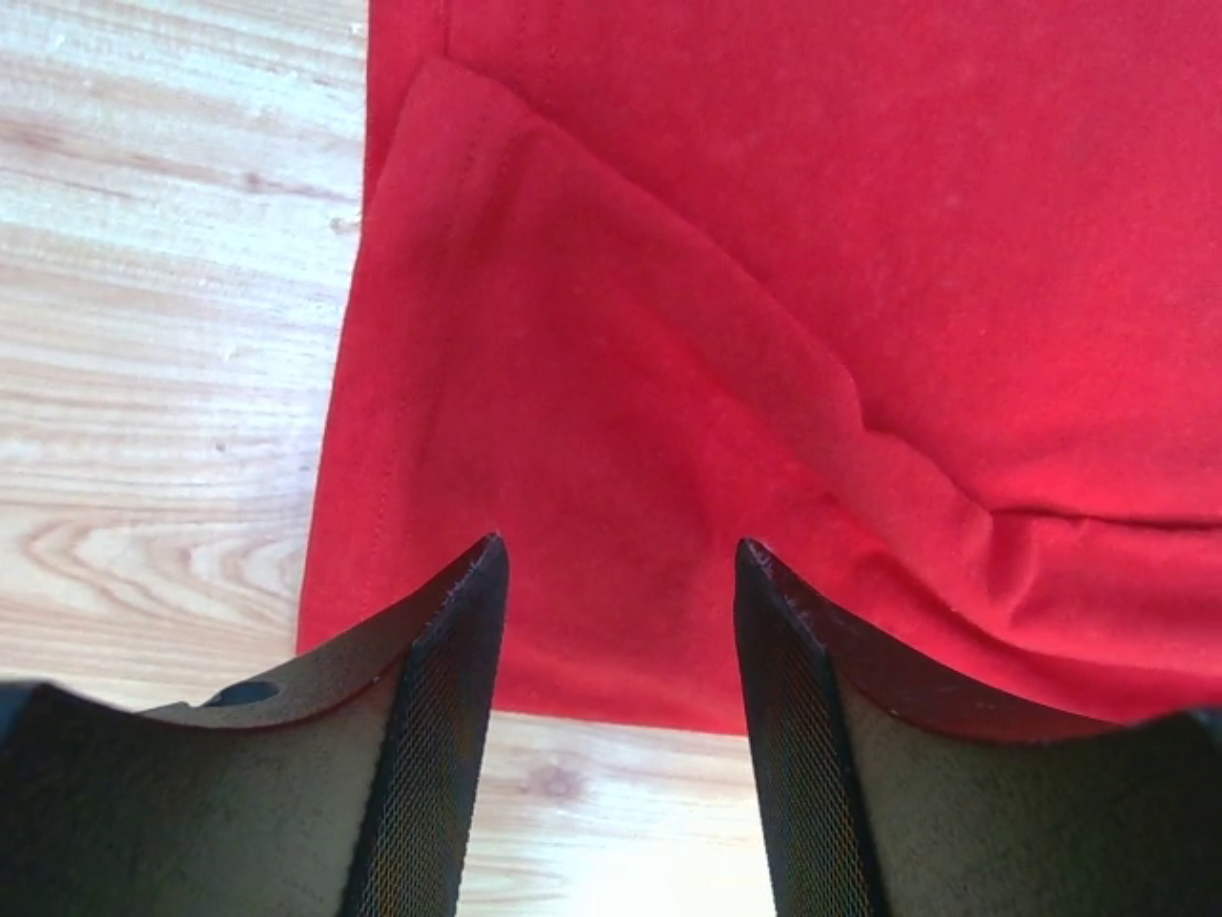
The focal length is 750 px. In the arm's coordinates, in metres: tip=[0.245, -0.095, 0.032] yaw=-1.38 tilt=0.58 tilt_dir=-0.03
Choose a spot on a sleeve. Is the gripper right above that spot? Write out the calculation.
Sleeve: at (573, 421)
Spot straight below the gripper: (607, 531)
Gap right in the picture ≈ -0.007 m
Gap up in the picture ≈ 0.026 m
Picture right, in the arm's axes = (cos(yaw), sin(yaw)) = (cos(-1.38), sin(-1.38)) = (0.190, -0.982)
Picture up, in the arm's axes = (-sin(yaw), cos(yaw)) = (0.982, 0.190)
Move = gap right × picture right + gap up × picture up = -0.007 × (0.190, -0.982) + 0.026 × (0.982, 0.190) = (0.024, 0.012) m
Goal = tip + move = (0.245, -0.095) + (0.024, 0.012) = (0.269, -0.083) m
Length of the move = √(0.024² + 0.012²) = 0.027 m
Lined up (within 0.02 m)? 0.027 ≥ 0.02, so no
